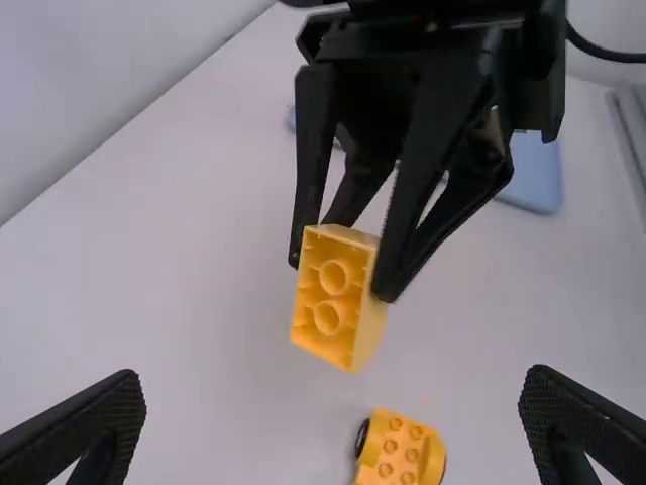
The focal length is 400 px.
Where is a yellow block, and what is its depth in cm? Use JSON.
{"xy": [339, 318], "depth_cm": 14.1}
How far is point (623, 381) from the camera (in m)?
0.363
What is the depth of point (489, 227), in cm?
46.7
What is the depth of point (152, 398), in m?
0.295
